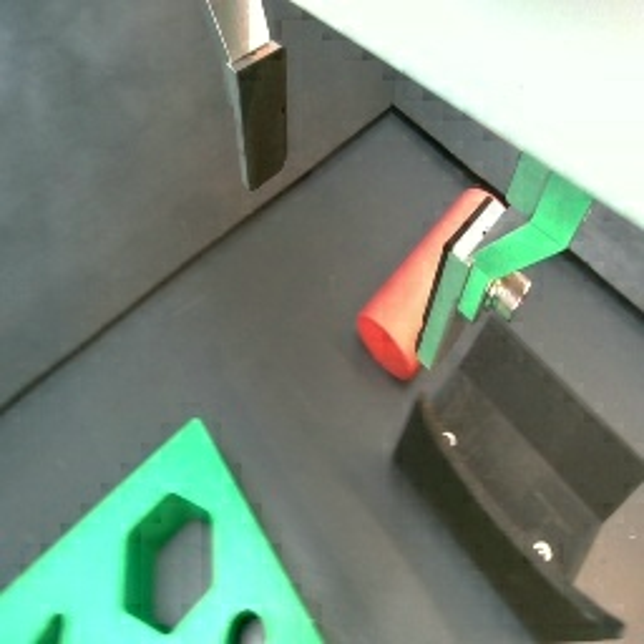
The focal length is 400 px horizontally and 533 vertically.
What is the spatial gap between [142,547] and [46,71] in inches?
10.15

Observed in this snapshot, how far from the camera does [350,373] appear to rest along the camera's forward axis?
31.1 cm

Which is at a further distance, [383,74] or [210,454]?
[383,74]

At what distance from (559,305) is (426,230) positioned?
0.125m

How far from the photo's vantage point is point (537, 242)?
0.316 feet

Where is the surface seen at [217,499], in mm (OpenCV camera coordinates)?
(-54, 74, 221)

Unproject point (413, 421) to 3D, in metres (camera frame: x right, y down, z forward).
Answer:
(0.059, 0.043, 0.234)

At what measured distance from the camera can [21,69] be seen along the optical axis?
10.81 inches

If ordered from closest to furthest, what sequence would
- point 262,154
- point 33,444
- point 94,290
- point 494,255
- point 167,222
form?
1. point 494,255
2. point 262,154
3. point 33,444
4. point 94,290
5. point 167,222

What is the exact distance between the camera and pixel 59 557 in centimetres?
20.7

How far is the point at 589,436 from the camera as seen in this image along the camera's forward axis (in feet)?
0.851

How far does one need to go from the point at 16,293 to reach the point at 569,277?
45.3cm

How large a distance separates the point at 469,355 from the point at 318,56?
0.260 meters

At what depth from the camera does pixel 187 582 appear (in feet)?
0.810

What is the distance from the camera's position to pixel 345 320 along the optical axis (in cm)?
33.0

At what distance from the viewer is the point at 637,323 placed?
0.332 metres

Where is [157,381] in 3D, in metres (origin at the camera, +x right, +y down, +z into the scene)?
(-0.122, 0.033, 0.306)

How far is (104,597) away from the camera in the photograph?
0.200 meters

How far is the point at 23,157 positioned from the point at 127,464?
0.181 metres

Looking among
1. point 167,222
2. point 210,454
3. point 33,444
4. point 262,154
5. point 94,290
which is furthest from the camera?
point 167,222

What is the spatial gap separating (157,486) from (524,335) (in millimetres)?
290

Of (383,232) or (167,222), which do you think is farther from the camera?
(383,232)

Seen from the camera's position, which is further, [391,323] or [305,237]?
[305,237]
